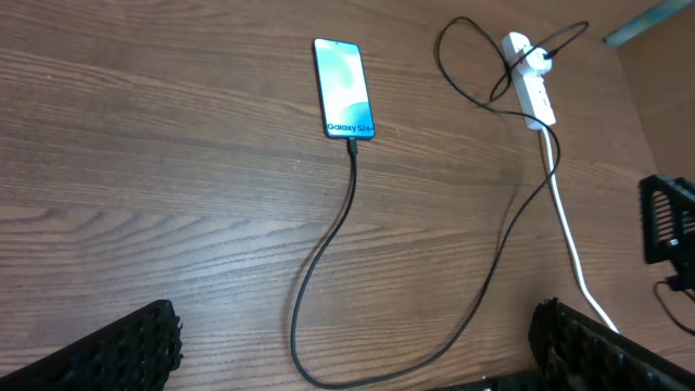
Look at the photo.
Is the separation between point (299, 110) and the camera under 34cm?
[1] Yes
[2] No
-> 2
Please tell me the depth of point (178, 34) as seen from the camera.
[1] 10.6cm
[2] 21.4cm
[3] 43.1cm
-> 3
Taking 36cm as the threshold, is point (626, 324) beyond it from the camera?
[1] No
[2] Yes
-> 2
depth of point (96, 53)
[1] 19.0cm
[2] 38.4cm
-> 2
